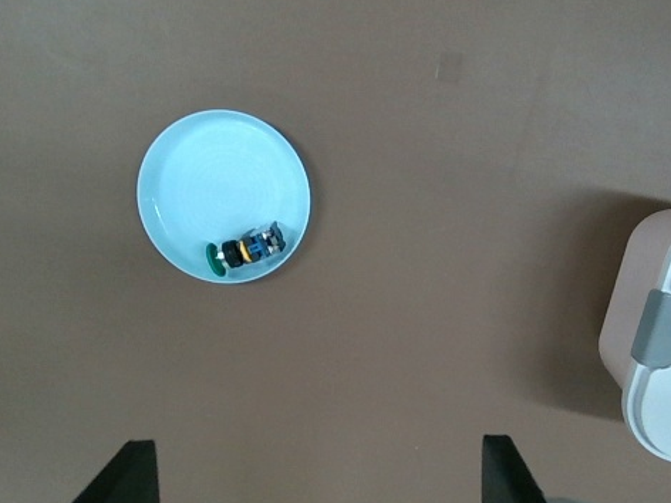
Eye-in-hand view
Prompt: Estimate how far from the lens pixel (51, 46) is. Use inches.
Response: Maybe 22.9 inches.

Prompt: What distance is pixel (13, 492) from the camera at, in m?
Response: I'd estimate 0.706 metres.

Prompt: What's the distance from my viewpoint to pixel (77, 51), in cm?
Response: I'd estimate 58.1 centimetres.

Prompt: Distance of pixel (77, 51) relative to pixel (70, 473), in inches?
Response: They're about 19.7 inches apart.

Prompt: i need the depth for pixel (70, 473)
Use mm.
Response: About 694 millimetres from the camera.

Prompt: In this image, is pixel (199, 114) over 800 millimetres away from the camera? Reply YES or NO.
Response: NO.

